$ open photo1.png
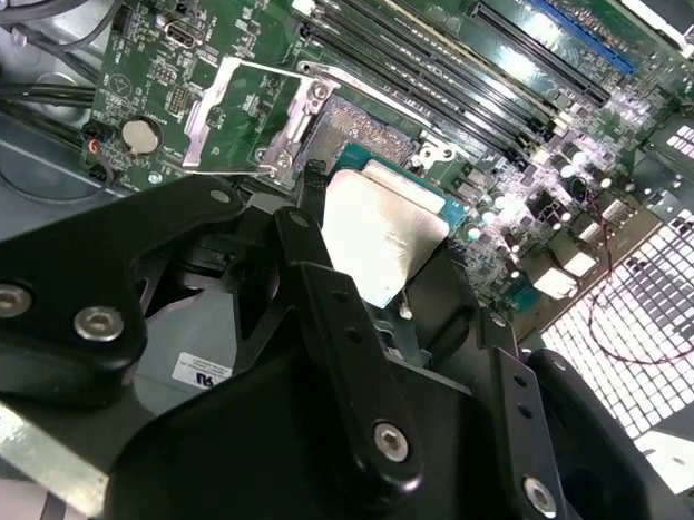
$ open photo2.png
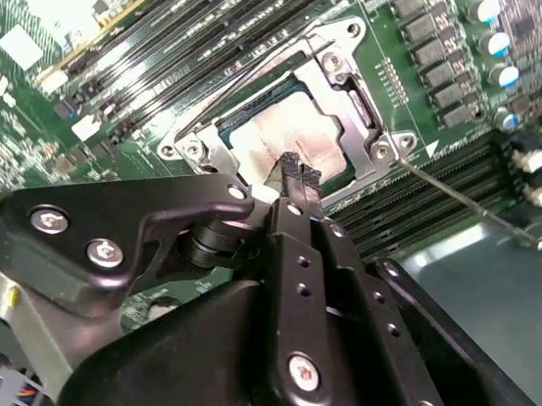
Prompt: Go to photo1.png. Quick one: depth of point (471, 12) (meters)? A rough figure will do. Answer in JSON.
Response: {"answer_m": 0.21}

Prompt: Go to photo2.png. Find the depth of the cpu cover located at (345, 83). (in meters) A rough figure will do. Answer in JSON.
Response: {"answer_m": 0.16}

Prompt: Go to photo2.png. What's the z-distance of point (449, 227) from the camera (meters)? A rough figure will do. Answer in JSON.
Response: {"answer_m": 0.20}

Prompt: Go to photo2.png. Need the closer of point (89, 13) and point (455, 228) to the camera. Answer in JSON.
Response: {"answer": "point (89, 13)"}

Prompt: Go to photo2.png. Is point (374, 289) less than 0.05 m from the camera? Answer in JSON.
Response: {"answer": false}

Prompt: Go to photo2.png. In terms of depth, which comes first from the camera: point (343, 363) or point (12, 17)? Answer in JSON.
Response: {"answer": "point (343, 363)"}

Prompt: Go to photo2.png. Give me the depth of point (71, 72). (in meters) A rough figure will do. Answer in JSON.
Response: {"answer_m": 0.15}

